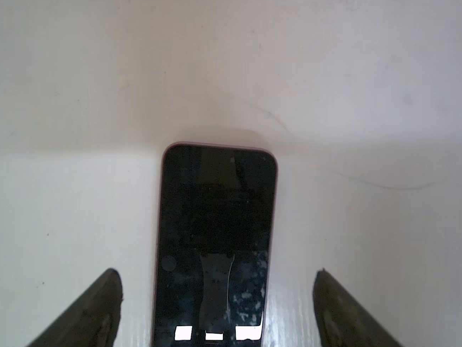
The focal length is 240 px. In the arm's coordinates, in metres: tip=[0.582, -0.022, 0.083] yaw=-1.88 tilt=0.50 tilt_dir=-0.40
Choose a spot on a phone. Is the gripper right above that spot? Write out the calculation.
Phone: at (217, 197)
Going straight down, the gripper lands at: (213, 237)
Error right in the picture ≈ 0.002 m
Error up in the picture ≈ 0.024 m
Picture right, in the arm's axes = (cos(yaw), sin(yaw)) = (cos(-1.88), sin(-1.88)) = (-0.304, -0.953)
Picture up, in the arm's axes = (-sin(yaw), cos(yaw)) = (0.953, -0.304)
Move = error right · picture right + error up · picture up = 0.002 · (-0.304, -0.953) + 0.024 · (0.953, -0.304) = (0.022, -0.009) m
Goal = tip + move = (0.582, -0.022) + (0.022, -0.009) = (0.604, -0.031) m
Length of the move = √(0.022² + (-0.009)²) = 0.024 m
Lined up (within 0.02 m)? 0.024 ≥ 0.02, so no
